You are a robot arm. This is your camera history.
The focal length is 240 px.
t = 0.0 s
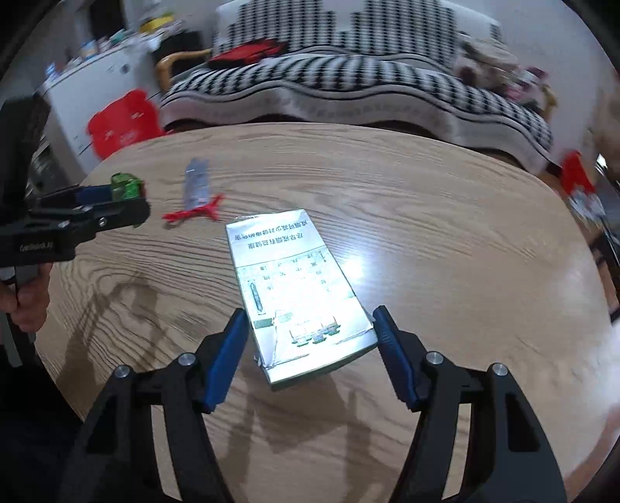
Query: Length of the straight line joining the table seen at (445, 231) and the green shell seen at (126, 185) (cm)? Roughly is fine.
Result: Around 31 cm, point to point.
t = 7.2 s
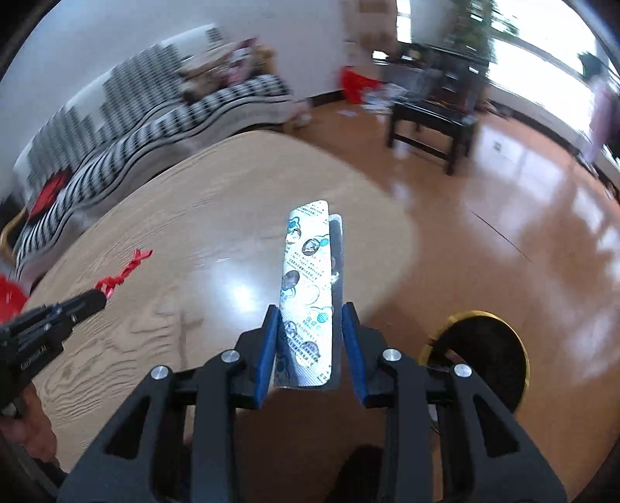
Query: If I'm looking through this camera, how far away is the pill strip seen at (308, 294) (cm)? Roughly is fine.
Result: Depth: 12 cm.
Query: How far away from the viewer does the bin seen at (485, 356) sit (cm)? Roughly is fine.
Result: Approximately 39 cm.
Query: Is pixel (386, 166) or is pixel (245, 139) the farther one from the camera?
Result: Pixel (386, 166) is further.
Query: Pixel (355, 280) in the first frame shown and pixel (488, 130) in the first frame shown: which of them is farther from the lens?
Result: Pixel (488, 130) in the first frame shown is further away.
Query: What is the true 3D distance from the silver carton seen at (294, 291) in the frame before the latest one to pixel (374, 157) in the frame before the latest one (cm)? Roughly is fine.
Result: ~26 cm
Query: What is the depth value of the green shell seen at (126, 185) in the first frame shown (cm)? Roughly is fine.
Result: About 14 cm from the camera.
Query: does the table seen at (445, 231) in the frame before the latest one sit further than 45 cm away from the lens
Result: no
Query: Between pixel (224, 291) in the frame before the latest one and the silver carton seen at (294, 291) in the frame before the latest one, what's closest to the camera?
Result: Should be the silver carton seen at (294, 291) in the frame before the latest one.
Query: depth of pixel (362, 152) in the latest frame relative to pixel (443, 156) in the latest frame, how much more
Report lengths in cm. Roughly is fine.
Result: It's 21 cm farther away.
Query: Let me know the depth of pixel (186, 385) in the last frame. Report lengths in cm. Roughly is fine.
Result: It's about 6 cm away.
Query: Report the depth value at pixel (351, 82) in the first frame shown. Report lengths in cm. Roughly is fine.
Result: About 60 cm.
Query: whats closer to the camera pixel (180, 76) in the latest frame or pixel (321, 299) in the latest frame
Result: Closer: pixel (321, 299) in the latest frame
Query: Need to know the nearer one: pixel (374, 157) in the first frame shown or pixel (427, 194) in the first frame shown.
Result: Pixel (427, 194) in the first frame shown, by the look of it.
